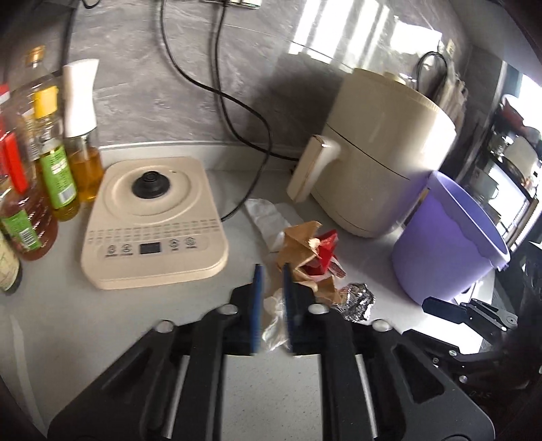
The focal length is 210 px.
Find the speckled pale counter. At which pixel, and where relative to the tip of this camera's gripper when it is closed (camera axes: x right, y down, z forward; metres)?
(268, 390), offset (-0.002, 0.120, 0.010)

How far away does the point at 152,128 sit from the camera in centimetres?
28.1

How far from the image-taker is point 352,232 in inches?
12.86

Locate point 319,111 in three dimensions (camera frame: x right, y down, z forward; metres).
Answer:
(0.103, -0.222, 0.386)

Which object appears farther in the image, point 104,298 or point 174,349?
point 104,298

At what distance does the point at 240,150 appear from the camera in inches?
14.66

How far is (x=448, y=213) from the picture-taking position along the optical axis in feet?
0.602

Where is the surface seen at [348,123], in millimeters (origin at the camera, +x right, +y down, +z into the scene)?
(119, -144, 281)

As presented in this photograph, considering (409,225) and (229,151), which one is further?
(229,151)

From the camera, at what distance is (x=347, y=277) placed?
0.267 metres

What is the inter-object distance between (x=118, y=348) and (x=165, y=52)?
37.0 cm

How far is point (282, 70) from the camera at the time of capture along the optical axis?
0.974 ft

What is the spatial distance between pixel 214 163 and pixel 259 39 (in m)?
0.239

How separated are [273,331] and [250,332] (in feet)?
0.427

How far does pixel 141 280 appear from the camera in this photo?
6.47 inches

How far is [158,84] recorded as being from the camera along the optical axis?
235 mm

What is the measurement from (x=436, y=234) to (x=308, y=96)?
0.328 metres

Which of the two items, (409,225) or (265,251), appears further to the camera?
(409,225)
